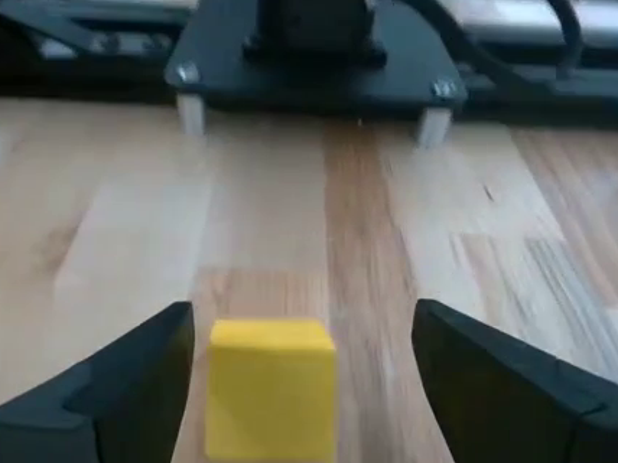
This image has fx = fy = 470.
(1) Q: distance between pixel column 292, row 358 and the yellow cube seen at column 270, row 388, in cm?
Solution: 0.8
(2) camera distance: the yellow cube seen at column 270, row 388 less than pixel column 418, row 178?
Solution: yes
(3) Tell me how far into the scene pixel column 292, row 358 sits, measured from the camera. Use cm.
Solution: 10.2
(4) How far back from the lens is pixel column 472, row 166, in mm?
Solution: 203
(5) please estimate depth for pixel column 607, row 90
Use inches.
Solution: 9.2
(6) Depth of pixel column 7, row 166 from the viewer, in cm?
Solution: 17.3
